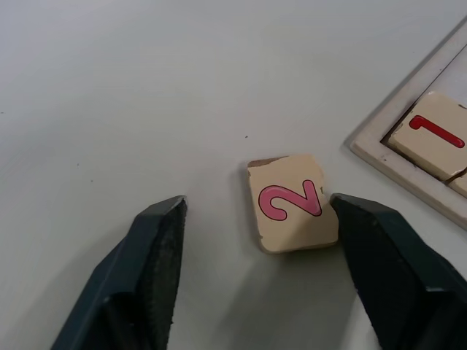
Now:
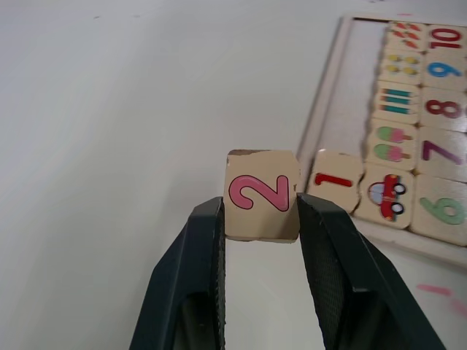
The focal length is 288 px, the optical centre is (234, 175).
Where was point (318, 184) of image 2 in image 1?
[415, 128]
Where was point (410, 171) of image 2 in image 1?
out of view
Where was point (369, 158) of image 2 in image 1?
out of view
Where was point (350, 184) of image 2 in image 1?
[461, 145]
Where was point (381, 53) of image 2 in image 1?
out of view
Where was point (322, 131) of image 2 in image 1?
[439, 77]
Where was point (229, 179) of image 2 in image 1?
moved
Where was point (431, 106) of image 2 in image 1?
out of view
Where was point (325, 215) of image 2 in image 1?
on the gripper
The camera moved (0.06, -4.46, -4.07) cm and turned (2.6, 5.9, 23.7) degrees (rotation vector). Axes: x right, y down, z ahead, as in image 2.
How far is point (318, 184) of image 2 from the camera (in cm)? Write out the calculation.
Same point in image 1: (415, 128)
Lens distortion: small
Without the rotation = (415, 128) rotated by (-2.6, -5.9, -23.7) degrees = (346, 85)
Disparity in y = 85 - 184 = -99 px
Pixels from centre = 85 - 175 = -90 px
Depth = (focal length × move down - pixels from centre × move ahead) / disparity = (288 × (-4.46) - (-90) × (-4.07)) / (-99) = (-1284.48 - 366.3) / (-99) = -1650.78 / (-99) = 16.7 cm
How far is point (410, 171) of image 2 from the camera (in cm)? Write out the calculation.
Same point in image 1: out of view, so can't triangulate
Depth by eye ≈ 16.2 cm
